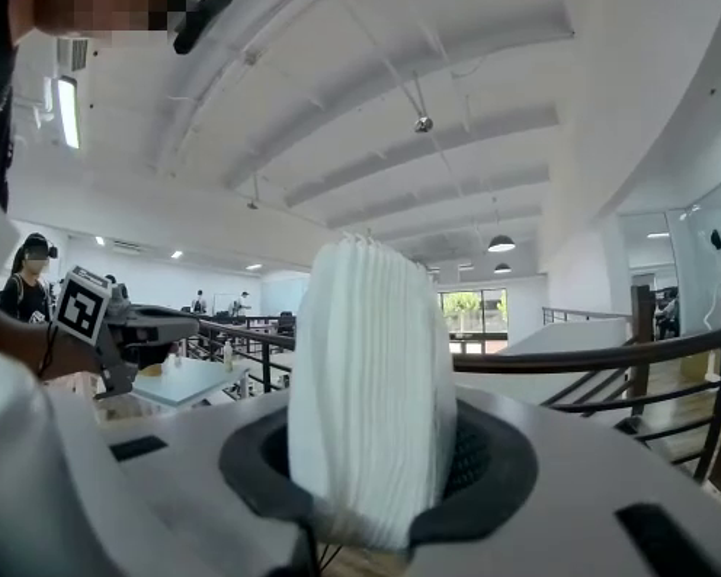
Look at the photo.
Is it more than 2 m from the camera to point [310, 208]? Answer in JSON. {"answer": true}
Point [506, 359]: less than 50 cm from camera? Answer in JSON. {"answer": false}
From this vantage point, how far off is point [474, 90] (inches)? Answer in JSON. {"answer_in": 69.1}
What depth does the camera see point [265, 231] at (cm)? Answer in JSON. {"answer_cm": 468.2}
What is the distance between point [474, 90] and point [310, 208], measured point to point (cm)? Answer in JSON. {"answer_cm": 423.9}
